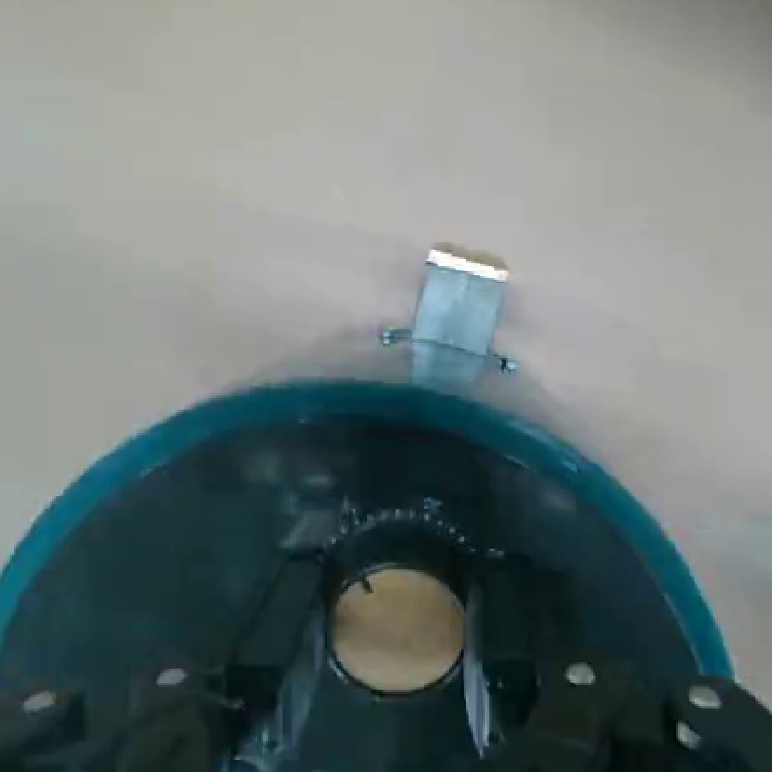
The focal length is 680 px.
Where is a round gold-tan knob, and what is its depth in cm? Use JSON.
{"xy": [395, 625], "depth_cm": 15.1}
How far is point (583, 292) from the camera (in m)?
0.423
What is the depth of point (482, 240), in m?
0.421
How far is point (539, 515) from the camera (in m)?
0.170
